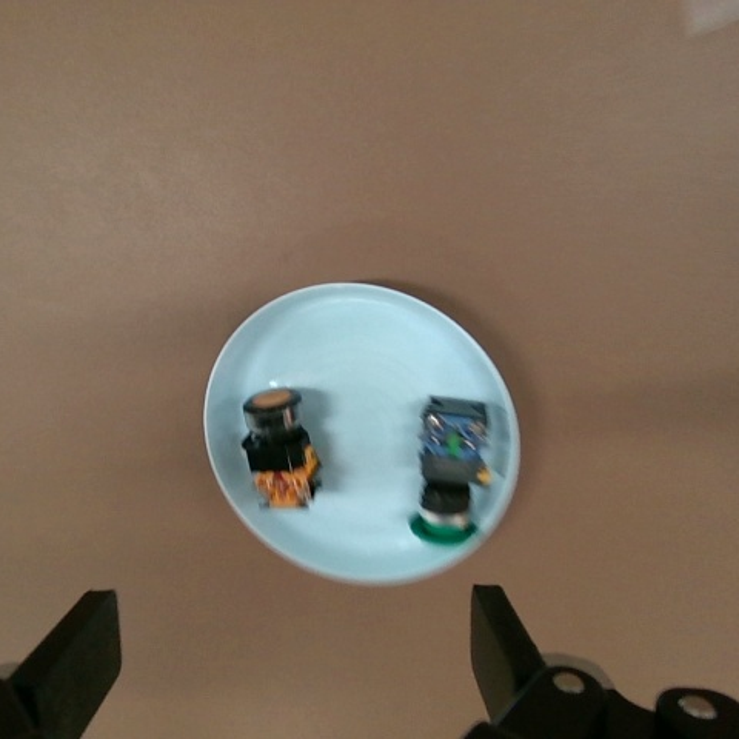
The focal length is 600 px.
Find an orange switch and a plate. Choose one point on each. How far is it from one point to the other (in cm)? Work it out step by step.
Orange switch: at (279, 450), depth ≈ 34.8 cm
Plate: at (365, 347), depth ≈ 34.5 cm
Gap in the image plane ≈ 7.8 cm
Depth gap = 34.8 - 34.5 = 0.3 cm
Distance = sqrt(gap in the image plane^2 + depth gap^2) = sqrt(7.8^2 + 0.3^2) = 7.8 cm
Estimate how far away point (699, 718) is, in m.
0.092
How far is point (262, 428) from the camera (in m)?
0.342
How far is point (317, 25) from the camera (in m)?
0.305
